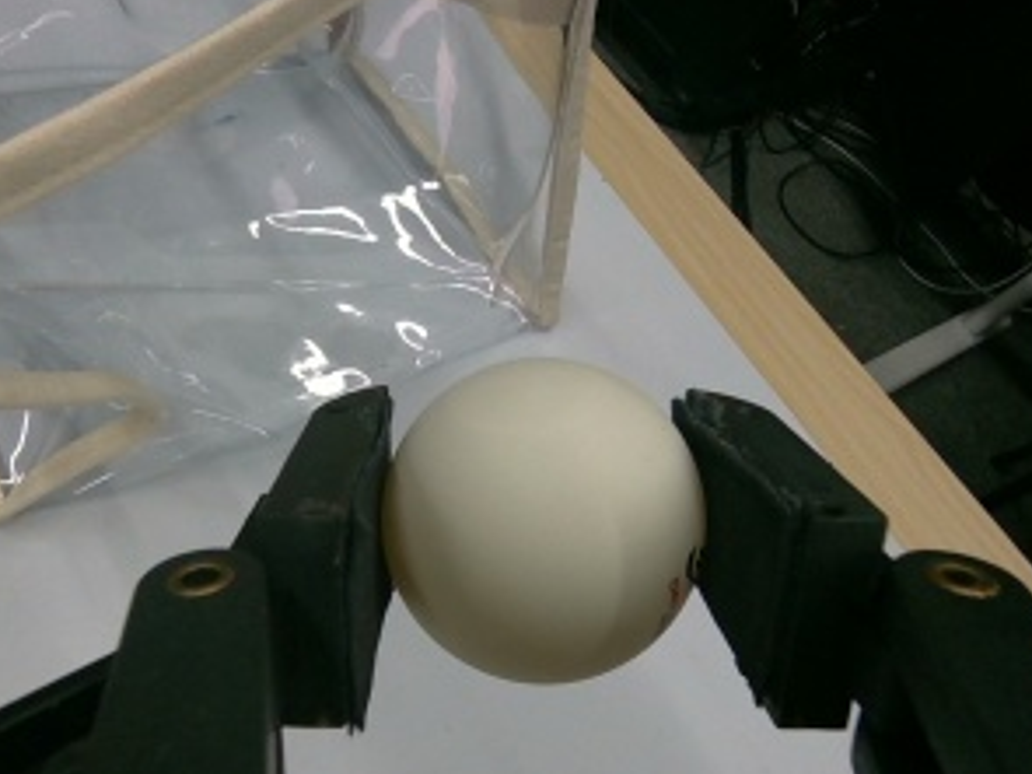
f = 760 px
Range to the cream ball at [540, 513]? 8.1 cm from the camera.
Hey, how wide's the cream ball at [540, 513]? I'd estimate 3.7 cm.
